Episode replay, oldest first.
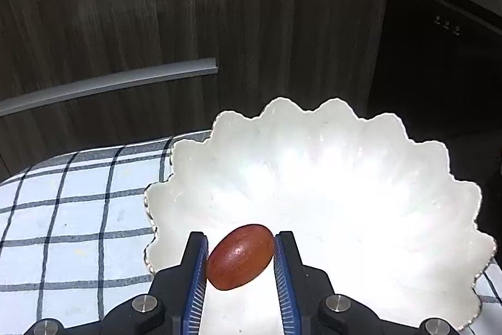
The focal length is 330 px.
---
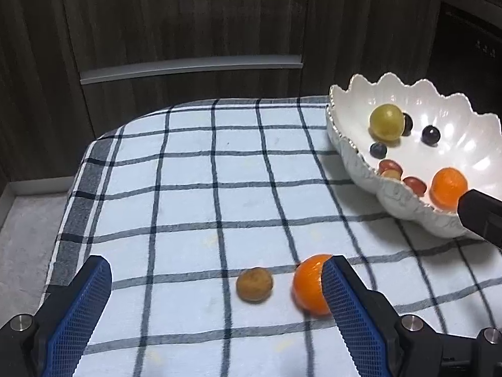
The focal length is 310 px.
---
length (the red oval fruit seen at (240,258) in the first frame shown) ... 0.028 metres
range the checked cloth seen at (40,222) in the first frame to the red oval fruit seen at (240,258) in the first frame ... 0.291 metres
